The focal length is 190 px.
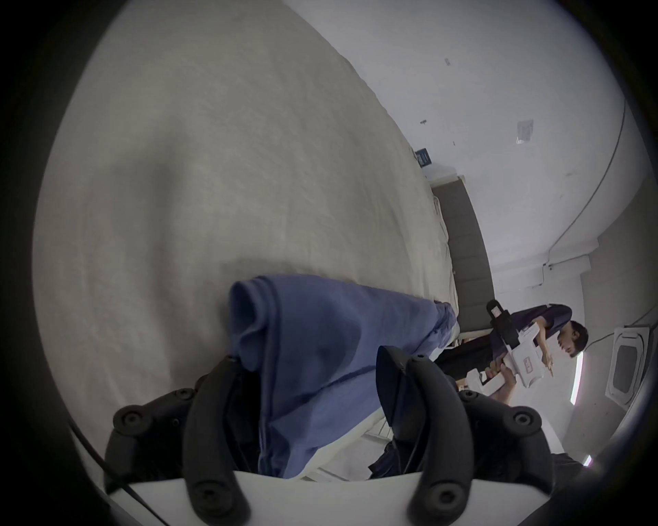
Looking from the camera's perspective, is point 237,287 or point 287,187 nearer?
point 237,287

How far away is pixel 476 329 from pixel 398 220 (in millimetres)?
1052

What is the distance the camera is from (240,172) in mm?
119

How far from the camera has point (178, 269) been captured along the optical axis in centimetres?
7.6

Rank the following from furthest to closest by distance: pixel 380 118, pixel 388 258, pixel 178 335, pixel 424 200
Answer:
pixel 424 200 → pixel 380 118 → pixel 388 258 → pixel 178 335

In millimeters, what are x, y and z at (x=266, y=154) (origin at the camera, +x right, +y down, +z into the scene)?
(-53, -91, 141)

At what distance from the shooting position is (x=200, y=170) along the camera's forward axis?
9.0 cm

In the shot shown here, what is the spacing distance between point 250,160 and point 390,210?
289mm

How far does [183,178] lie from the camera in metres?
0.08

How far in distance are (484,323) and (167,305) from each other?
136.3 cm

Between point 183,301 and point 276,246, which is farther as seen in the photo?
point 276,246

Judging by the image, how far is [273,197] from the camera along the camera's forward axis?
5.51 inches

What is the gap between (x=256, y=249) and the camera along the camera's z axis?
12.2cm

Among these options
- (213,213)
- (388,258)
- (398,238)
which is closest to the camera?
(213,213)

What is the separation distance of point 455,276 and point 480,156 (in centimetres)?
95.9

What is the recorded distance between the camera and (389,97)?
768 millimetres

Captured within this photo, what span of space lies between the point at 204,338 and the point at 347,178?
0.784 feet

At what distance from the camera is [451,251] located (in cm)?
114.7

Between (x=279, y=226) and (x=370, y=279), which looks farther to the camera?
(x=370, y=279)

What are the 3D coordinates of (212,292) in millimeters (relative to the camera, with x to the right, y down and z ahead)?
(-63, 15, 93)

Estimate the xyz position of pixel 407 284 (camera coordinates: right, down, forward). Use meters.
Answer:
(0.147, 0.038, 0.348)

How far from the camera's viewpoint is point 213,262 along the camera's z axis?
9.2cm

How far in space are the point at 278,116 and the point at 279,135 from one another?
0.98 inches
